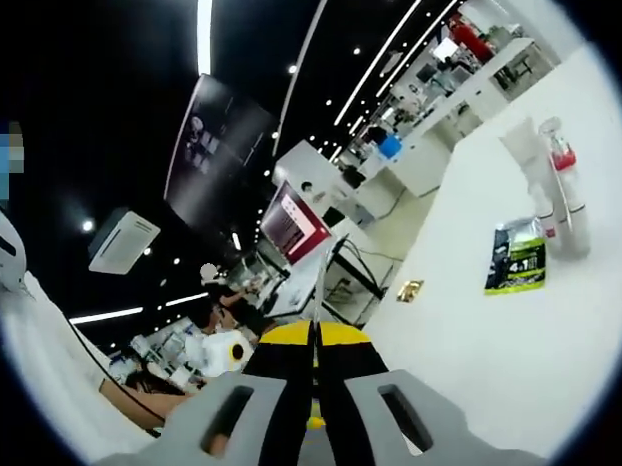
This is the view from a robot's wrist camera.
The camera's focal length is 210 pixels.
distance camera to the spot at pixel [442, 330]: 28.2 cm
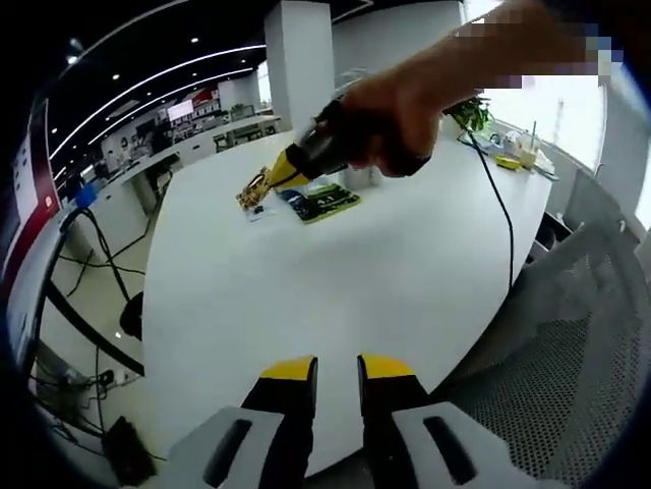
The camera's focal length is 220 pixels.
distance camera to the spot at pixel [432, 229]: 30.8 cm
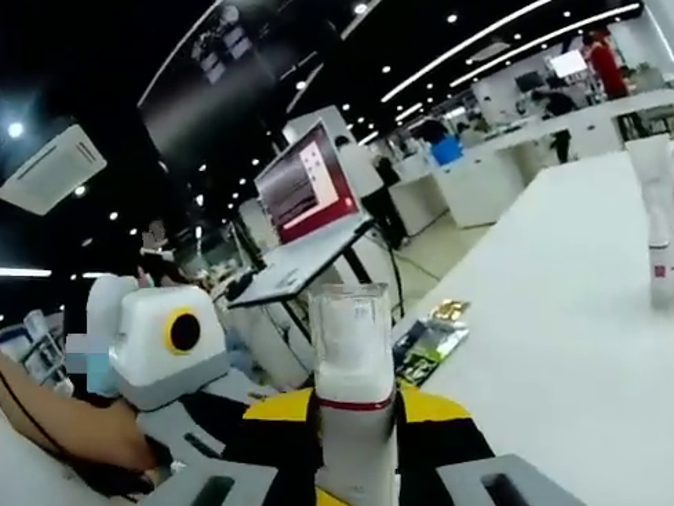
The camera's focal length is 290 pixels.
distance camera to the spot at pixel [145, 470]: 11.9 cm
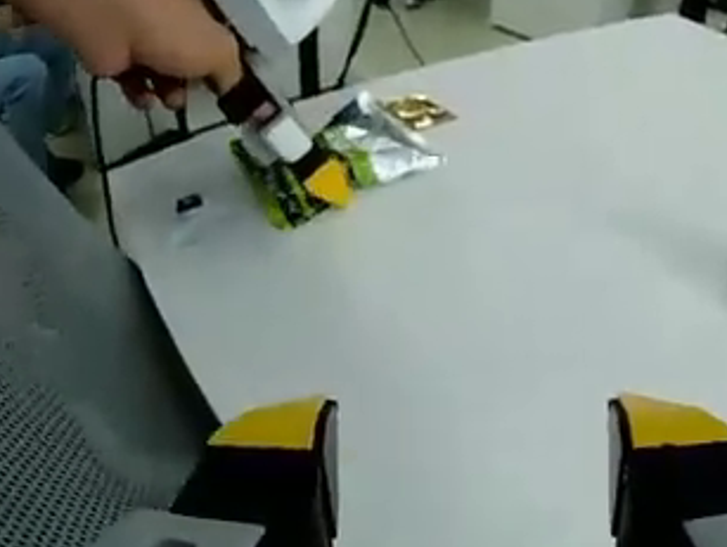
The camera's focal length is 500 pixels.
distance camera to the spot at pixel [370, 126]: 45.8 cm
